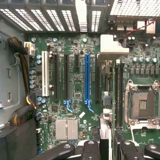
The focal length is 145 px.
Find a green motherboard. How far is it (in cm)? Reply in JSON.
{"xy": [72, 106], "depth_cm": 29.4}
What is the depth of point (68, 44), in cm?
28.6
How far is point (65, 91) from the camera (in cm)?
28.7
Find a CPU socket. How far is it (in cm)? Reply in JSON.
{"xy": [142, 104], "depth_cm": 30.0}
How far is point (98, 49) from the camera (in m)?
0.29
